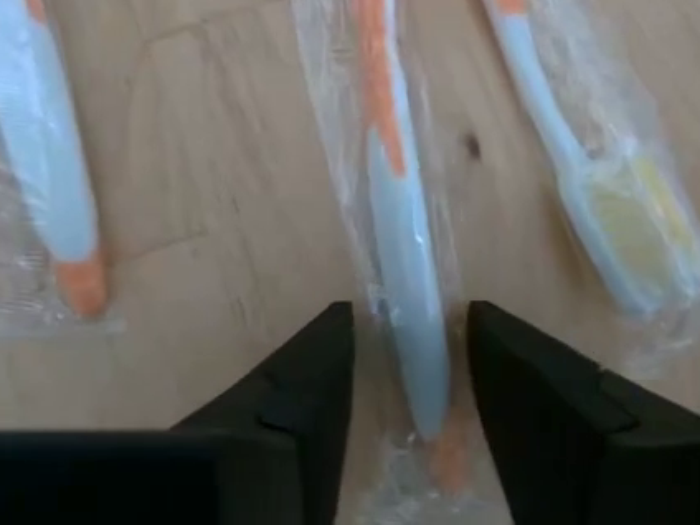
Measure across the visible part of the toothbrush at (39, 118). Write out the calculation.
Actual size ≈ 1.4 cm
Opposite edges: (1, 131), (73, 108)
Apparent size = √((73 - 1)² + (131 - 108)²) = 76 px
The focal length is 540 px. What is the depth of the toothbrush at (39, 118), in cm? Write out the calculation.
Distance from the camera = focal length × actual size / apparent size = 540 × 1.4 / 76 = 9.9 cm
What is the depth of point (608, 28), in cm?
10.4
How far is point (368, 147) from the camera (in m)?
0.10
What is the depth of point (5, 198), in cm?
9.9
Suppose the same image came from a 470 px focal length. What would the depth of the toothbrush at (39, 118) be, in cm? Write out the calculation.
Distance from the camera = focal length × actual size / apparent size = 470 × 1.4 / 76 = 8.7 cm
